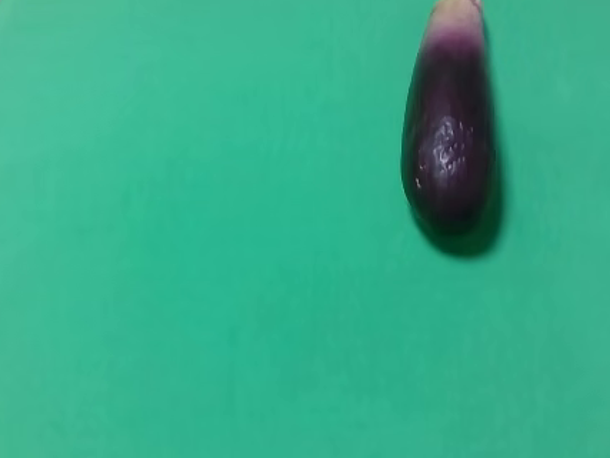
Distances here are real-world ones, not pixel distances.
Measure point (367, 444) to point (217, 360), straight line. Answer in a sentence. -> They're about 7.4 centimetres apart.
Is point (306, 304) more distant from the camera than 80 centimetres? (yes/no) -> No
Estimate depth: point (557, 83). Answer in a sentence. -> That's 45.8 centimetres.
